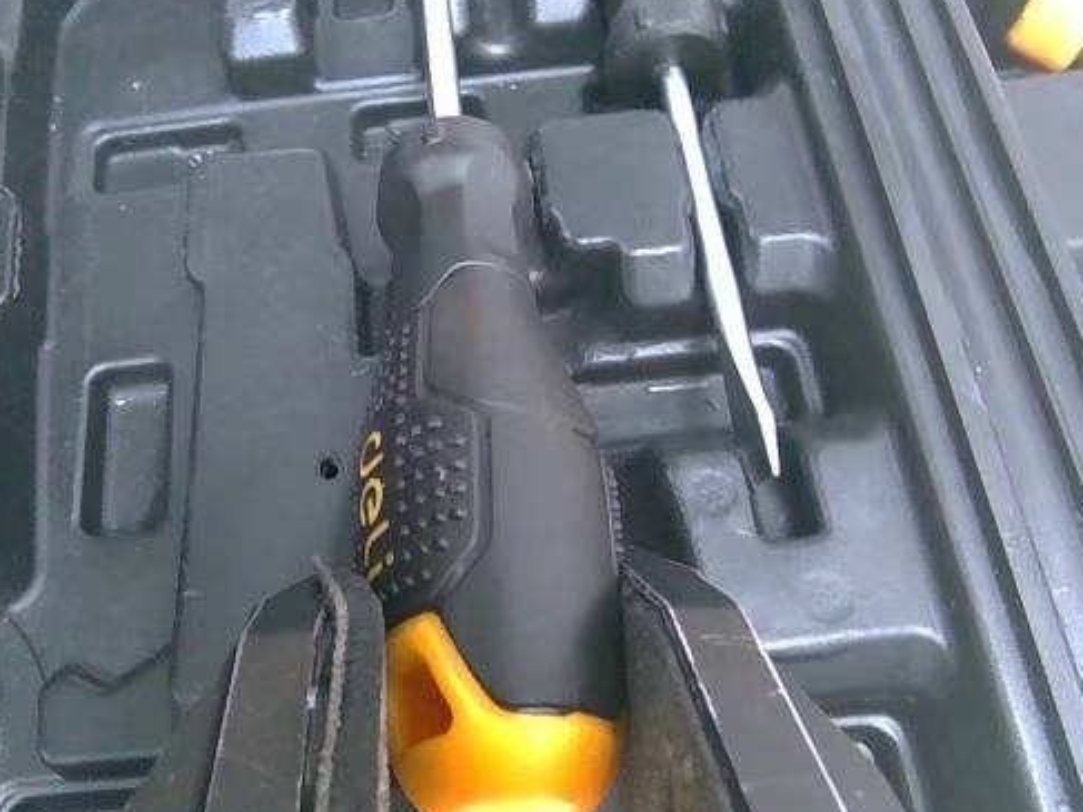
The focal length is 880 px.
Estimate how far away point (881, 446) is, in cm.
11.6
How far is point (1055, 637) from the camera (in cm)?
10.0
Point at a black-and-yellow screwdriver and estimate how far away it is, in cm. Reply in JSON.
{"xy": [488, 530], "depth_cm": 8.4}
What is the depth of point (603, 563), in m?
0.086
